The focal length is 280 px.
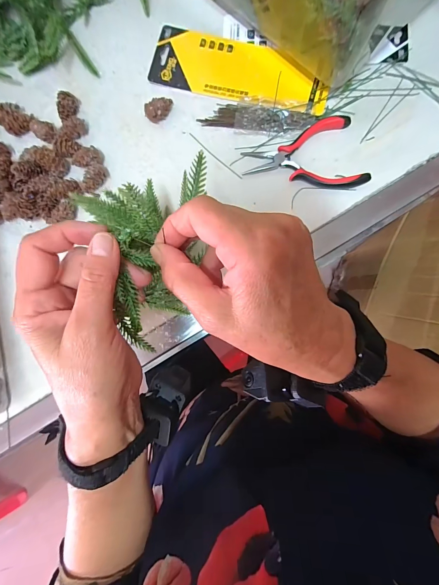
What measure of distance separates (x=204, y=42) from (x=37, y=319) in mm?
391

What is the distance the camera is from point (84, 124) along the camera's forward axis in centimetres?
34.8

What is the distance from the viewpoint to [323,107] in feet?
1.09

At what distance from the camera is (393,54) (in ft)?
1.09

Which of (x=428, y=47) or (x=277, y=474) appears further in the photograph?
(x=428, y=47)

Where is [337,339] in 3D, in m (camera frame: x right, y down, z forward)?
(0.070, 0.028, 0.167)

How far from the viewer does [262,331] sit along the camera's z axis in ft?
0.48

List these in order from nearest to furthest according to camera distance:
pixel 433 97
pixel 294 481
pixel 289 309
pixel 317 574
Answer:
1. pixel 289 309
2. pixel 317 574
3. pixel 294 481
4. pixel 433 97

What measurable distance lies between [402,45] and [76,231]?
0.43 m

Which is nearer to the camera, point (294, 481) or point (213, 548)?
point (213, 548)

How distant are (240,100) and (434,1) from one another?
9.85 inches

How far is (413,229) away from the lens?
29.05 inches

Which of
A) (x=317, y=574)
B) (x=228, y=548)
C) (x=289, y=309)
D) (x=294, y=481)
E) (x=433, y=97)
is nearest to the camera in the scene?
(x=289, y=309)

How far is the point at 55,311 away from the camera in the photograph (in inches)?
6.63

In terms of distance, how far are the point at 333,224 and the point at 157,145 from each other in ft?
0.77

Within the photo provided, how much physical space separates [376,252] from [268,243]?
34.61 inches

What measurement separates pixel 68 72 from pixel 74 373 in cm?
41.5

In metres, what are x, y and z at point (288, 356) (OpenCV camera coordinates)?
(0.038, 0.036, 0.157)

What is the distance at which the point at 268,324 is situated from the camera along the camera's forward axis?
14.5cm

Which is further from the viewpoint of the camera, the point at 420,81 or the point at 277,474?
the point at 420,81

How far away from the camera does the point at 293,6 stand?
1.104 ft

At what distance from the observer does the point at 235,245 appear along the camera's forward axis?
133 millimetres

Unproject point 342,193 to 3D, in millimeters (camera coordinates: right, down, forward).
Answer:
(143, -114, 326)
